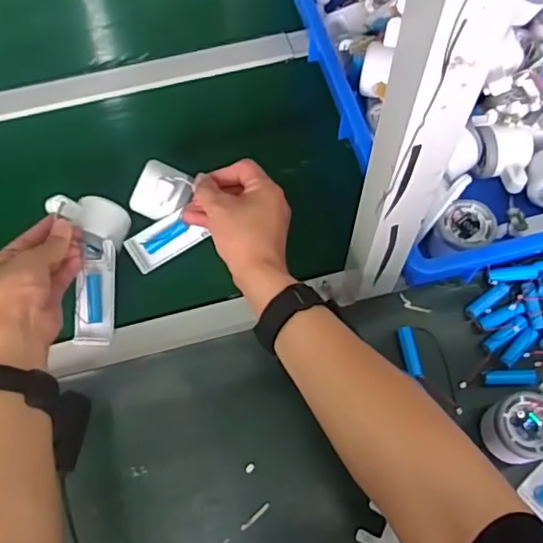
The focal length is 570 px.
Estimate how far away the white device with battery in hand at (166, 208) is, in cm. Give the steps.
Opposite edges: (150, 160), (150, 272)
Physical span ≈ 11.8 cm
Span in pixels = 272 - 160 = 112 px
Depth = focal length * physical span / span in pixels = 570 * 11.8 / 112 = 60.1 cm
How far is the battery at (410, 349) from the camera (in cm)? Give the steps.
Opposite edges: (404, 325), (419, 380)
Physical span ≈ 5.6 cm
Span in pixels = sqrt((419 - 404)^2 + (380 - 325)^2) = 57 px
Depth = focal length * physical span / span in pixels = 570 * 5.6 / 57 = 56.0 cm
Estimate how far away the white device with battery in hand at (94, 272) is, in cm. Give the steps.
Opposite edges: (65, 195), (98, 345)
Physical span ≈ 15.8 cm
Span in pixels = sqrt((98 - 65)^2 + (345 - 195)^2) = 154 px
Depth = focal length * physical span / span in pixels = 570 * 15.8 / 154 = 58.5 cm
